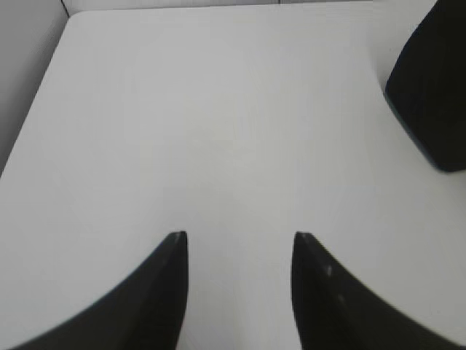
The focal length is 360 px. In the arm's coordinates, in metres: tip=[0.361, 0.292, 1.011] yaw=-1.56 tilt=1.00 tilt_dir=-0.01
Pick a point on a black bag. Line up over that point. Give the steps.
Black bag: pixel (431, 95)
Going straight down, the gripper lands: below the picture
Error right in the picture: about 0.200 m
Error up in the picture: about 0.232 m
Picture right, in the arm's axes = (cos(yaw), sin(yaw)) = (cos(-1.56), sin(-1.56)) = (0.011, -1.000)
Picture up, in the arm's axes = (-sin(yaw), cos(yaw)) = (1.000, 0.011)
Move = error right * picture right + error up * picture up = 0.200 * (0.011, -1.000) + 0.232 * (1.000, 0.011) = (0.234, -0.197) m
Target = tip + move = (0.361, 0.292) + (0.234, -0.197) = (0.595, 0.095) m
Length of the move = sqrt(0.234^2 + (-0.197)^2) = 0.306 m
Already lined up (within 0.02 m)? 0.306 >= 0.02, so no
